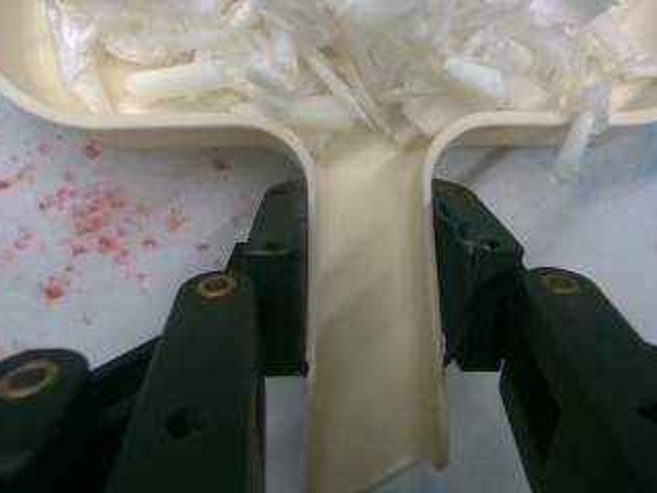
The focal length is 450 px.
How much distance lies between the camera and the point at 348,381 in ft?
0.286

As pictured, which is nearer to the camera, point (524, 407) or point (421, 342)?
point (524, 407)

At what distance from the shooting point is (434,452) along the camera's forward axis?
0.271ft

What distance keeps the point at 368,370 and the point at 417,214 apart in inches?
1.27

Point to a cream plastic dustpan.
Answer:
(372, 339)

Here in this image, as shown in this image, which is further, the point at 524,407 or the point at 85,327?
the point at 85,327

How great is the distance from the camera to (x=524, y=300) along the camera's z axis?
2.40 inches

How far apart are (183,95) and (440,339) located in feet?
0.245

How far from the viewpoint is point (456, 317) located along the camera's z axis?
7.2cm

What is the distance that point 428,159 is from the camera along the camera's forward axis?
8.7cm

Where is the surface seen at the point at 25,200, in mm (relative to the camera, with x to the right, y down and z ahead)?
(-76, -12, 113)

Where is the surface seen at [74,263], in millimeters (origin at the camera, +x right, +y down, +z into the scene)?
(-62, 4, 111)

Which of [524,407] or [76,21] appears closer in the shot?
[524,407]

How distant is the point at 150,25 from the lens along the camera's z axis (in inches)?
3.80

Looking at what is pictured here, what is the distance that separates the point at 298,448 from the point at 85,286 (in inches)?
2.54

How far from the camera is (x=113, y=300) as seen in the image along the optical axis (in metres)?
0.109

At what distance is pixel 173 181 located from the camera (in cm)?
11.3

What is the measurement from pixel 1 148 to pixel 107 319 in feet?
0.172
